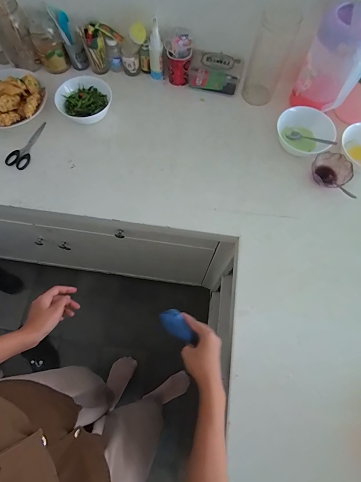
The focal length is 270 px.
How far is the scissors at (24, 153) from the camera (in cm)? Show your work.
Opposite edges: (4, 161), (46, 123)
Real size across the line of sight ≈ 14.8 cm
Size in the image = √((46 - 4)² + (161 - 123)²) = 57 px
Distance = focal length × real size / size in the image = 270 × 14.8 / 57 = 70.1 cm
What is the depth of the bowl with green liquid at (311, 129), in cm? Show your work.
Opposite edges: (276, 131), (336, 131)
Real size across the line of sight ≈ 15.8 cm
Size in the image = 336 - 276 = 60 px
Distance = focal length × real size / size in the image = 270 × 15.8 / 60 = 71.1 cm
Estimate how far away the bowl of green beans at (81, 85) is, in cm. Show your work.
Opposite edges: (54, 99), (112, 99)
Real size across the line of sight ≈ 16.0 cm
Size in the image = 112 - 54 = 58 px
Distance = focal length × real size / size in the image = 270 × 16.0 / 58 = 74.5 cm
